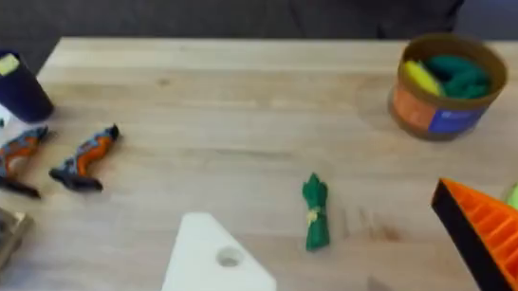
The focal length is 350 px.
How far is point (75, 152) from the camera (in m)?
0.538
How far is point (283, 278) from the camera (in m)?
0.417
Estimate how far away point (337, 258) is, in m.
0.427
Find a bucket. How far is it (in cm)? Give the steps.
Position in the image: (434, 117)
Edge pixels: (433, 140), (462, 38)
Span in the image = √((462 − 433)² + (140 − 38)²) = 106 px
Actual span ≈ 15.2 cm
Distance from the camera = focal length × actual span / span in the image = 350 × 15.2 / 106 = 50.2 cm
